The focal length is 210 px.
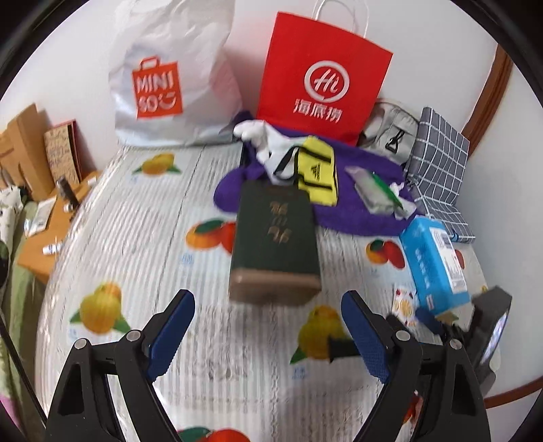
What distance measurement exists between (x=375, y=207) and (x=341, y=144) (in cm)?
17.3

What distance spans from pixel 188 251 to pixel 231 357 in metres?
0.13

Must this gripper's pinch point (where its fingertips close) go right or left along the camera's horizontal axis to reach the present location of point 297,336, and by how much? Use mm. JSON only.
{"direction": "right", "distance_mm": 31}

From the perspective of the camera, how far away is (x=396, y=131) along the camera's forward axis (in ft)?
1.23

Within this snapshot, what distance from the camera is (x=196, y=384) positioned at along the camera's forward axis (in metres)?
0.15

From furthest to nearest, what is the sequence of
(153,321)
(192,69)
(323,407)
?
(192,69), (323,407), (153,321)

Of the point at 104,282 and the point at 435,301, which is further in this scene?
the point at 435,301

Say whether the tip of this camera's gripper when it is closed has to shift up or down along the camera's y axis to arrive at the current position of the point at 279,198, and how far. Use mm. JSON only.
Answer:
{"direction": "up", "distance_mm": 74}

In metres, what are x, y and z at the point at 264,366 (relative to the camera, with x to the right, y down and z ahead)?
(-0.004, 0.126, 0.175)

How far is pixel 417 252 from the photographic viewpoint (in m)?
0.27

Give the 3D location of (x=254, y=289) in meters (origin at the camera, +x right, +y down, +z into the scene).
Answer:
(-0.012, 0.046, 0.175)

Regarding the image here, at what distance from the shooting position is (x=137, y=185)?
269mm

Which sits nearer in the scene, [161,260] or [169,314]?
[169,314]

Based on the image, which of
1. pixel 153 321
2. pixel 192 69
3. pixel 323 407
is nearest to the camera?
pixel 153 321

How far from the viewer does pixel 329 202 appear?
0.28m

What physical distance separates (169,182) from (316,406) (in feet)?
1.14

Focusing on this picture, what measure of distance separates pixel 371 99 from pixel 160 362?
1.574 feet

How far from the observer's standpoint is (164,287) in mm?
200

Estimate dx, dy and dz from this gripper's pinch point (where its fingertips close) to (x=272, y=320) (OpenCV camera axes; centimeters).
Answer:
(0.4, 5.2, 7.5)

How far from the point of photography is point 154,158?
30.9 centimetres

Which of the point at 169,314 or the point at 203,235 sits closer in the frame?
the point at 169,314

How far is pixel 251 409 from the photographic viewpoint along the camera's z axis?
0.479ft

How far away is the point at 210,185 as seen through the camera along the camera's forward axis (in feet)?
0.97

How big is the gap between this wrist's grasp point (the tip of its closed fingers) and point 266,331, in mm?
91

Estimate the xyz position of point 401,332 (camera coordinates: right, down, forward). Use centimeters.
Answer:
(5.7, 4.1, 6.9)

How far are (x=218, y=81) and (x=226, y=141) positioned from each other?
125 millimetres

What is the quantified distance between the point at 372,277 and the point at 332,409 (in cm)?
18.0
